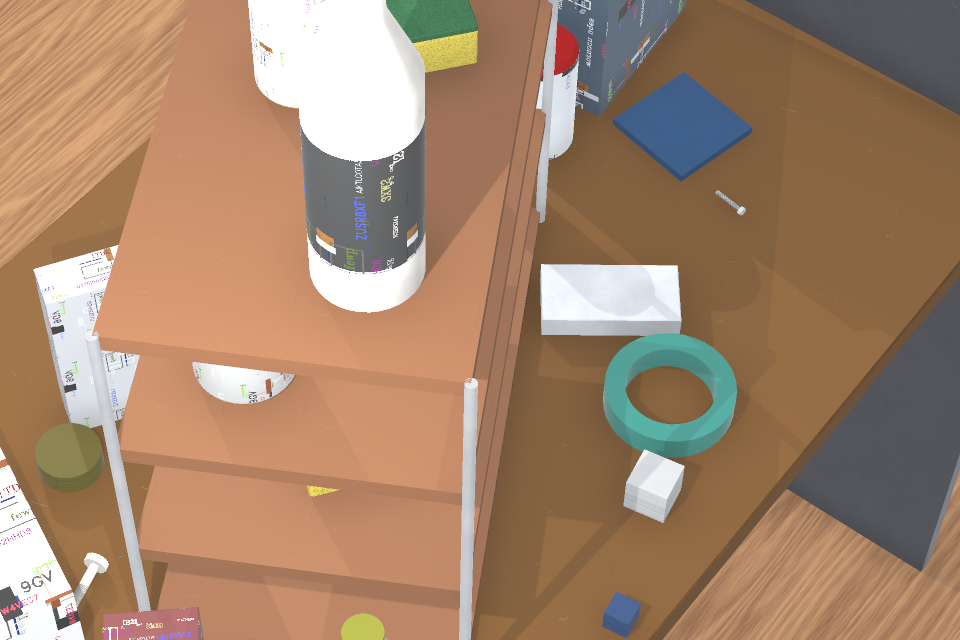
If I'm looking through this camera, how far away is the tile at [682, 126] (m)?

2.15

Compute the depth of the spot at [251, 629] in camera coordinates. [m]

1.82

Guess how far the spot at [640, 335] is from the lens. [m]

2.02

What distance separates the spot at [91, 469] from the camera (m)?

1.90

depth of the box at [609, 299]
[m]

2.01

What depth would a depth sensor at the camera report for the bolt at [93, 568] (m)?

1.86

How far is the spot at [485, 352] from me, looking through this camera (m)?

1.66

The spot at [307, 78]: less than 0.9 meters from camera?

nope

